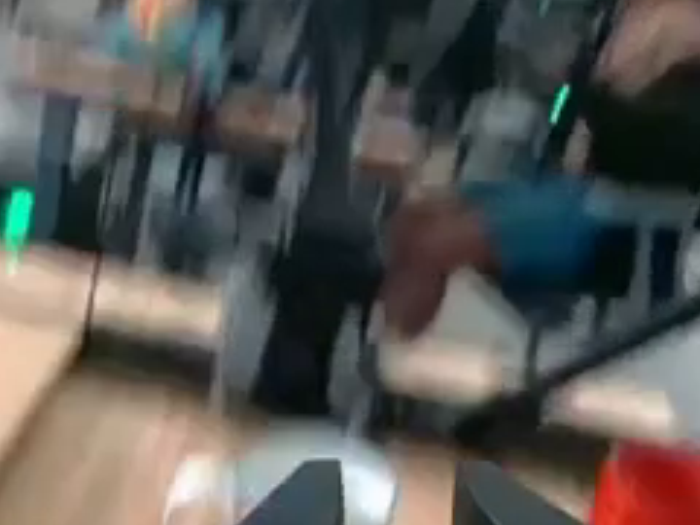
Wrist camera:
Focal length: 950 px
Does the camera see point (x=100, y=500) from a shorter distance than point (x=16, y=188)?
Yes
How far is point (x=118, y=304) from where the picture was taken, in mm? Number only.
808
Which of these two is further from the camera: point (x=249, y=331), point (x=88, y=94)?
point (x=88, y=94)
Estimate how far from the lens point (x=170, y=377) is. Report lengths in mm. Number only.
737
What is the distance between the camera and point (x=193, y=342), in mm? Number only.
773
